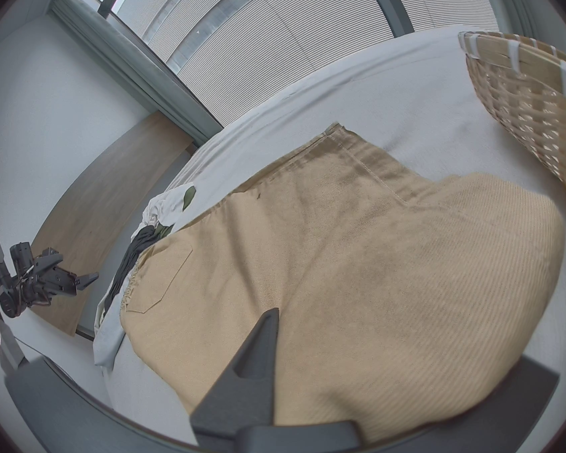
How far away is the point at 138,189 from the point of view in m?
0.822

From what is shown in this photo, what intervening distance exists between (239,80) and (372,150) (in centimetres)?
122.3

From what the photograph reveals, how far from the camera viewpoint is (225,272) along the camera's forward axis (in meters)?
0.162

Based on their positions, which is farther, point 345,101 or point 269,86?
point 269,86

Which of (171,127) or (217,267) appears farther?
(171,127)

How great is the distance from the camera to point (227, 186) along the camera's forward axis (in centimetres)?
32.1

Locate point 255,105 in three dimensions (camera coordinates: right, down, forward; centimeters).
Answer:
(-19.0, -83.2, 103.1)

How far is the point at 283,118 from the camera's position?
0.368 metres

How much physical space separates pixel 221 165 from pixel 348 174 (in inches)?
15.68

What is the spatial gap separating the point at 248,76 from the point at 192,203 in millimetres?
1013

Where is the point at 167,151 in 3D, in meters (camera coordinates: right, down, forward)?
(-0.814, -0.526, 1.016)

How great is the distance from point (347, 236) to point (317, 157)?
0.102 m

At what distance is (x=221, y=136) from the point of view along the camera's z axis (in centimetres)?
85.9

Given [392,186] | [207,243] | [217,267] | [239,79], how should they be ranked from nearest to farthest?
[392,186] → [217,267] → [207,243] → [239,79]

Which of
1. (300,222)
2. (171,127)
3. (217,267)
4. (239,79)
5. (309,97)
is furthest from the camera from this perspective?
(171,127)

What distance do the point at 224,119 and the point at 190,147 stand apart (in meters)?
0.360

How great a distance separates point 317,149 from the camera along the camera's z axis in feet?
0.618

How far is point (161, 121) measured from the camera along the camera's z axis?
99.4 centimetres

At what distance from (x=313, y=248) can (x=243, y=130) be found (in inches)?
23.02

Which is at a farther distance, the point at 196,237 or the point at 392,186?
the point at 196,237

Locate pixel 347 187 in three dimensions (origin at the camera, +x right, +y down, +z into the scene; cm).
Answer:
(5.5, -3.3, 14.0)

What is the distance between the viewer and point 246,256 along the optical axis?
0.518 ft

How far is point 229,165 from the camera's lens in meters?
0.389
